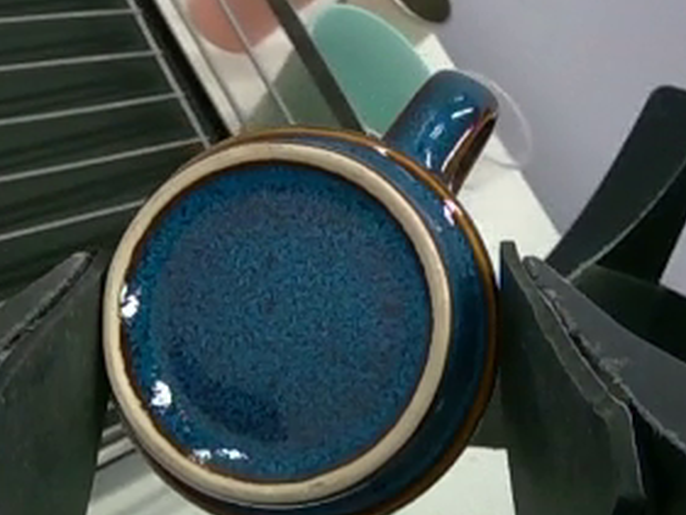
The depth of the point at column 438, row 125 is 18 cm.
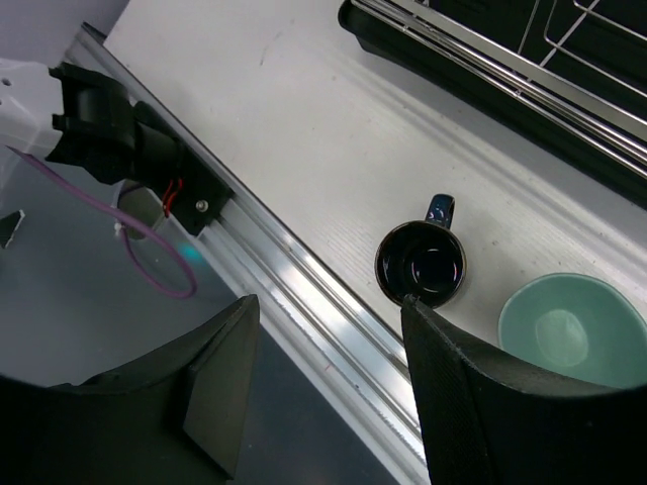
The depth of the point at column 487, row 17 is 32 cm.
